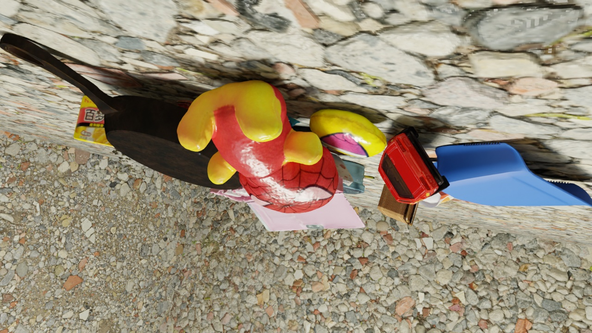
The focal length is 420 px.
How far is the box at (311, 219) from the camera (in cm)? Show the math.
Edge pixels: (210, 191), (341, 180)
Physical size ≈ 22.6 cm
Size in pixels = √((341 − 210)² + (191 − 180)²) = 131 px
Distance = focal length × physical size / size in pixels = 420 × 22.6 / 131 = 72.5 cm
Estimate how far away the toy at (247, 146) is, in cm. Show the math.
Edge pixels: (207, 91), (309, 211)
Physical size ≈ 18.3 cm
Size in pixels = √((309 − 207)² + (211 − 91)²) = 157 px
Distance = focal length × physical size / size in pixels = 420 × 18.3 / 157 = 49.0 cm
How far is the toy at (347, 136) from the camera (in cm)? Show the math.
Edge pixels: (309, 119), (386, 145)
Physical size ≈ 9.5 cm
Size in pixels = √((386 − 309)² + (145 − 119)²) = 81 px
Distance = focal length × physical size / size in pixels = 420 × 9.5 / 81 = 49.3 cm
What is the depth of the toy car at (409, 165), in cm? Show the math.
Edge pixels: (393, 136), (431, 196)
Physical size ≈ 9.1 cm
Size in pixels = √((431 − 393)² + (196 − 136)²) = 71 px
Distance = focal length × physical size / size in pixels = 420 × 9.1 / 71 = 53.8 cm
